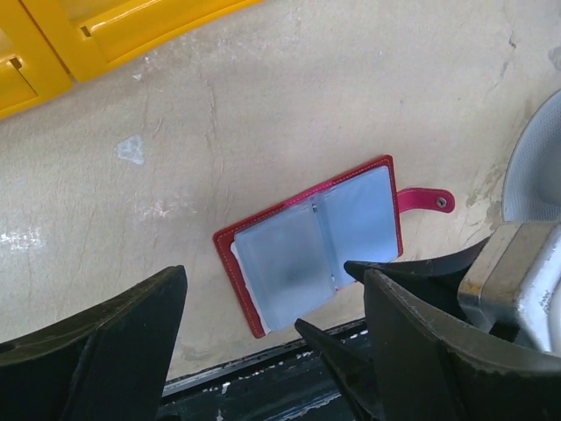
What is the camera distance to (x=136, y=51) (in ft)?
0.589

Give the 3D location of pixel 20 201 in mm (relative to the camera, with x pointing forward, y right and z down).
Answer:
(210, -143, -5)

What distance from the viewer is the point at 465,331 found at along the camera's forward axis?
0.083 metres

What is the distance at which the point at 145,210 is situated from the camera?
241mm

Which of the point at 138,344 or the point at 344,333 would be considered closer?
the point at 138,344

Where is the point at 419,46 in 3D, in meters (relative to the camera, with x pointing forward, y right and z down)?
(0.295, 0.110, -0.130)

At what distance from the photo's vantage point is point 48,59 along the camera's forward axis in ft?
0.520

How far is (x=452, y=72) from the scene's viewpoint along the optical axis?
31.8cm

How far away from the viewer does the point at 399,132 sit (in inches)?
12.28

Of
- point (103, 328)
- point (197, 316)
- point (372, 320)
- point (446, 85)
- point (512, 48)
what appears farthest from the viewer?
point (512, 48)

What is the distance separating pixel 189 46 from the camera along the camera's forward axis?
0.223 m

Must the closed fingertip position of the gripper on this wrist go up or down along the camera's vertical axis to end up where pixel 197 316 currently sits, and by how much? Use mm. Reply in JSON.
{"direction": "down", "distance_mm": 54}

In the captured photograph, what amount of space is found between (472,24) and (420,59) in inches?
2.44

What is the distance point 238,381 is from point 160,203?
0.170 meters

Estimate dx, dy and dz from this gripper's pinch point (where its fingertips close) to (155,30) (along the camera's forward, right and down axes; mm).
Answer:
(29, -55, -109)

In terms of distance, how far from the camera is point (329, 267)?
31.3cm

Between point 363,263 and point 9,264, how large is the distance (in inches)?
8.62

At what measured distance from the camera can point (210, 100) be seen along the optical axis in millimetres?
238

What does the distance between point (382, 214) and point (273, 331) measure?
0.445ft

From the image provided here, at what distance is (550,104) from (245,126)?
0.345 meters

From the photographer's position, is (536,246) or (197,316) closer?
(536,246)

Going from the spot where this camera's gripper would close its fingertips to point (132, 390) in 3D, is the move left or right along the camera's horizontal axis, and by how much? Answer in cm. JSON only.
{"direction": "left", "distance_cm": 3.6}

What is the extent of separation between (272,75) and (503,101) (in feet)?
0.813

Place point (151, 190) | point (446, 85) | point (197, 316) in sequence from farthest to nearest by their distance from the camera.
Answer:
point (446, 85) > point (197, 316) > point (151, 190)

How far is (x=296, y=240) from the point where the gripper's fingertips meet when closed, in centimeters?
14.1

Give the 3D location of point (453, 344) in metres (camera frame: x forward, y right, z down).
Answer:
(0.075, 0.035, 0.027)

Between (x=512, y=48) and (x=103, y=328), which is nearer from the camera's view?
(x=103, y=328)
